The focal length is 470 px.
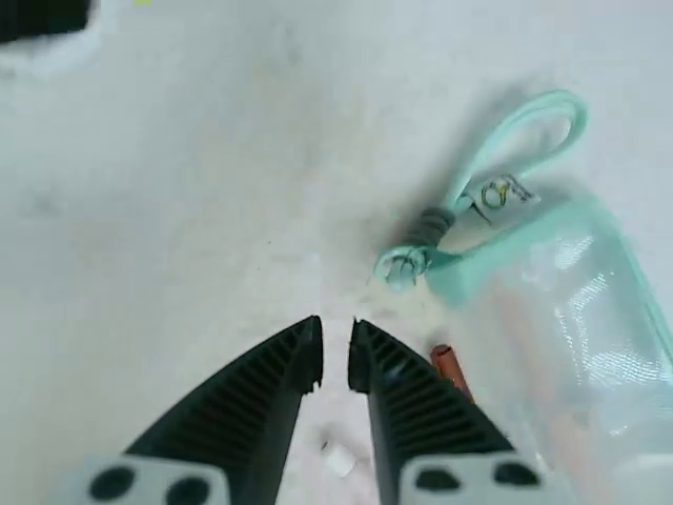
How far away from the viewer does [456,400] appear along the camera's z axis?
0.098 metres

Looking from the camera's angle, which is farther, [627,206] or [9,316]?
[627,206]

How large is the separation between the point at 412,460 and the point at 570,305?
0.731 feet

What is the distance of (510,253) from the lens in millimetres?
257

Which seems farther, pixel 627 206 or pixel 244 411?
pixel 627 206

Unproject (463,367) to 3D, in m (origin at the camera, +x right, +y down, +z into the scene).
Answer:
(0.062, 0.061, 0.252)

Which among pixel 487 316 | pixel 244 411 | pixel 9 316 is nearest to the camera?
pixel 244 411

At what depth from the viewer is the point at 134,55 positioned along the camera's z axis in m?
0.223

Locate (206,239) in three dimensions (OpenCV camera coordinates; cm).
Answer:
(-6.7, -0.6, 22.6)

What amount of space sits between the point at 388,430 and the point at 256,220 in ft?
0.523

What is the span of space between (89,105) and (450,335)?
208 millimetres

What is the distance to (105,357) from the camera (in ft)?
0.696

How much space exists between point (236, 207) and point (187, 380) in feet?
0.275

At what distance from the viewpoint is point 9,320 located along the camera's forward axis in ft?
0.668

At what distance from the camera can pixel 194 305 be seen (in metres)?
0.223

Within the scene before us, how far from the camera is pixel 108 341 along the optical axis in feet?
0.698

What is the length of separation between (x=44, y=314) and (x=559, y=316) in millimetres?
260

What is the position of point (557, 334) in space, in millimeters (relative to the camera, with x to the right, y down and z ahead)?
(119, 46, 269)

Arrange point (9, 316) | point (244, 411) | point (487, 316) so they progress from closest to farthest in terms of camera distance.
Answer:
point (244, 411)
point (9, 316)
point (487, 316)

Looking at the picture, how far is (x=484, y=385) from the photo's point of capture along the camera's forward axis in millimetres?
255

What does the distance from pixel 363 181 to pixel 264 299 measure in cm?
7.9

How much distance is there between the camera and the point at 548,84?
281mm
